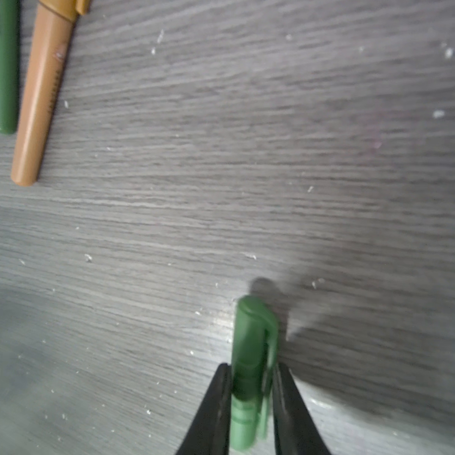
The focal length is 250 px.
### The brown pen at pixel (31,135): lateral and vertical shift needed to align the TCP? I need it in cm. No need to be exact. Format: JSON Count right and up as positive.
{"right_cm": -11, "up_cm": 7}

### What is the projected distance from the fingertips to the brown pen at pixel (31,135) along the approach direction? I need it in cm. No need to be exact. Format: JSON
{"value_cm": 7}

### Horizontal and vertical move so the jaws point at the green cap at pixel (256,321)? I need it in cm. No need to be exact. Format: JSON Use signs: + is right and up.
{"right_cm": 0, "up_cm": 2}

